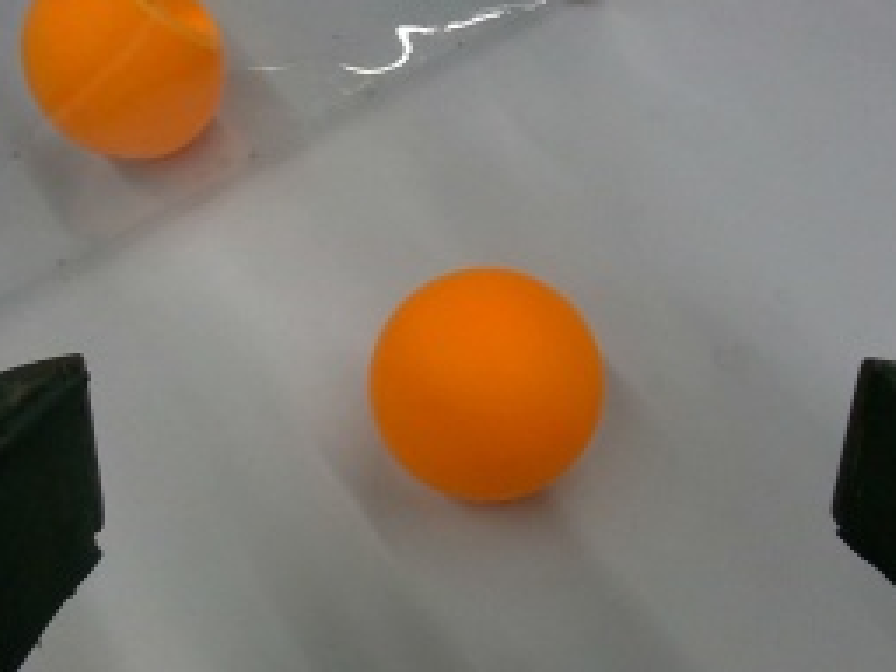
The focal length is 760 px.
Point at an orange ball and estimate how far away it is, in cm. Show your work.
Location: (488, 383)
Endpoints: (486, 267), (486, 502)
Size in pixels = 502 - 267 = 235 px
True size ~ 3.9 cm
Depth = focal length * true size / size in pixels = 760 * 3.9 / 235 = 12.6 cm
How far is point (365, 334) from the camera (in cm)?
15.7
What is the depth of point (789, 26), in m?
0.195
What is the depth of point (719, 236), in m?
0.168
